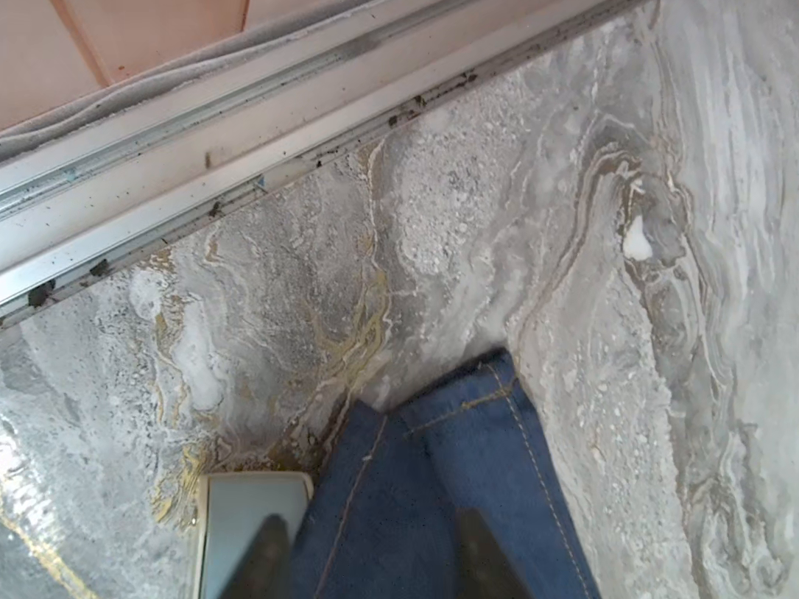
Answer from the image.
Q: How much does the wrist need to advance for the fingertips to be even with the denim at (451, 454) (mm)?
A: 93 mm
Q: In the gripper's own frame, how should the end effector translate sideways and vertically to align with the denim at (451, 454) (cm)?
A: right: 3.5 cm and down: 8.3 cm
